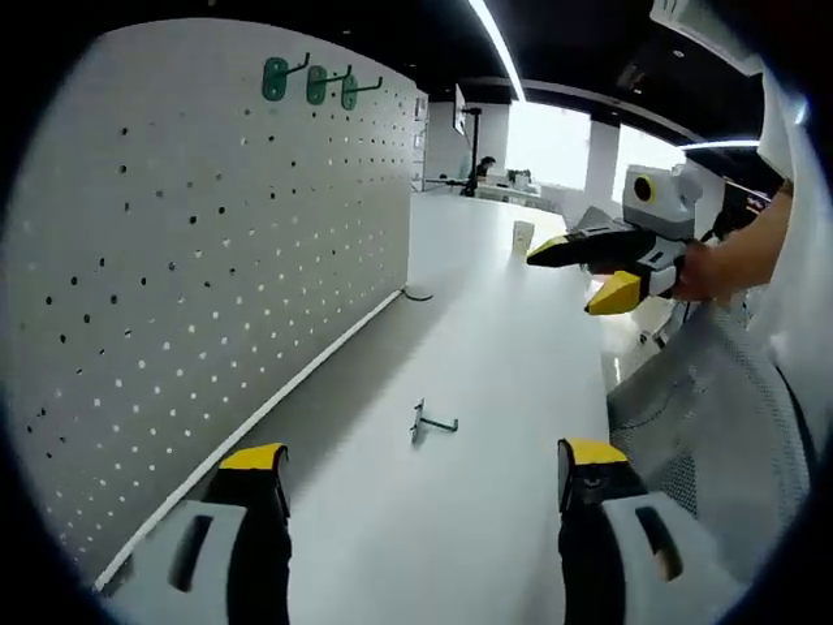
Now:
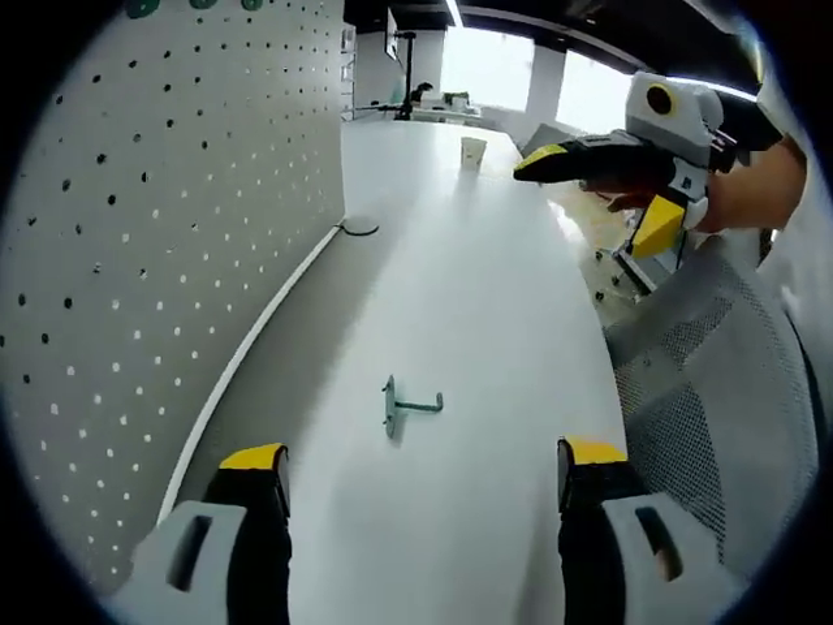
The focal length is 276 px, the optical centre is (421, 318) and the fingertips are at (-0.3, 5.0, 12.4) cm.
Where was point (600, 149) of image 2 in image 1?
[599, 236]
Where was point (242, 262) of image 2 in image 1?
[311, 312]
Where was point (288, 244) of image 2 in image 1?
[350, 303]
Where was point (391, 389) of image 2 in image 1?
[420, 408]
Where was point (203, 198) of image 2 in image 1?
[291, 258]
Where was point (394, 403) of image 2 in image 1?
[420, 418]
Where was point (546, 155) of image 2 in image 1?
[552, 245]
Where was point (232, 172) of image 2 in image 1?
[315, 242]
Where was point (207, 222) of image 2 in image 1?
[291, 276]
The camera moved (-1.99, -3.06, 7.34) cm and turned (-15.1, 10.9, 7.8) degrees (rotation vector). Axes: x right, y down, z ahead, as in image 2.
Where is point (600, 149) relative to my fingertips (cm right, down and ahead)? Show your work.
In image 1: (599, 236)
Lens distortion: too large to triangulate
Estimated depth ≈ 14.7 cm
Right of the camera ≈ 13.7 cm
Down from the camera ≈ -12.9 cm
Offset = (right, down, depth) - fingertips = (13.7, -12.9, 14.7) - (-0.3, 5.0, 12.4) = (14.0, -17.9, 2.3) cm
Would the fingertips close on that exact spot? no
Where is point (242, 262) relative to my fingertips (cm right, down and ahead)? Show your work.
In image 1: (311, 312)
Lens distortion: too large to triangulate
Estimated depth ≈ 19.7 cm
Right of the camera ≈ -15.2 cm
Down from the camera ≈ -4.8 cm
Offset = (right, down, depth) - fingertips = (-15.2, -4.8, 19.7) - (-0.3, 5.0, 12.4) = (-14.9, -9.8, 7.3) cm
Would the fingertips close on that exact spot? no
